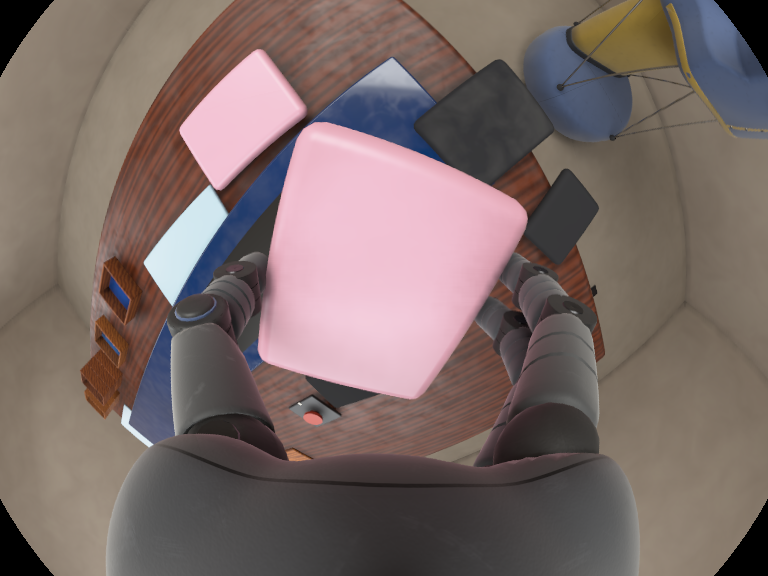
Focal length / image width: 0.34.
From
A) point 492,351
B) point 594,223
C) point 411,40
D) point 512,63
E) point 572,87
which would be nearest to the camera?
point 411,40

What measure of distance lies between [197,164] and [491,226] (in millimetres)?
430

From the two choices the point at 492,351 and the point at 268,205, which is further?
the point at 492,351

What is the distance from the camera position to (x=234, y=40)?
0.222m

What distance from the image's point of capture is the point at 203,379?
55 millimetres

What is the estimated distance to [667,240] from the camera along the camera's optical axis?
1.028 meters

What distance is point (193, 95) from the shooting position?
25.8 cm

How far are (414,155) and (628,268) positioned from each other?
5.988 feet

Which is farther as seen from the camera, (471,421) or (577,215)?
(471,421)

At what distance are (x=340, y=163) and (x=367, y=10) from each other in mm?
338

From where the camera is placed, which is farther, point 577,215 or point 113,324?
point 113,324

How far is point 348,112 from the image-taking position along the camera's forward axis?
0.279 metres

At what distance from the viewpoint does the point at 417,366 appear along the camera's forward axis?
6.59 inches

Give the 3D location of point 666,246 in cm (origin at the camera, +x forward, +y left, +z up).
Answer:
(104.7, -194.4, 28.6)

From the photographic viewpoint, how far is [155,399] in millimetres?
600

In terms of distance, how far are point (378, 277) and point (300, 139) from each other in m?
0.079

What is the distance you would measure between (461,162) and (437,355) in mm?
251

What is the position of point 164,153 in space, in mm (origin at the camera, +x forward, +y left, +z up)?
(297, 373, 229)

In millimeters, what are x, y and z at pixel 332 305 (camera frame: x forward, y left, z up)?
(143, 28, -10)

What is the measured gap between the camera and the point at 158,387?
1.844 ft

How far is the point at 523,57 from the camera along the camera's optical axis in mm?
715

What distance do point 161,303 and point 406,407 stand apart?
592mm

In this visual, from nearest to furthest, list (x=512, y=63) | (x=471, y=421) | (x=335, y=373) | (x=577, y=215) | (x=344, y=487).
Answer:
(x=344, y=487)
(x=335, y=373)
(x=577, y=215)
(x=471, y=421)
(x=512, y=63)
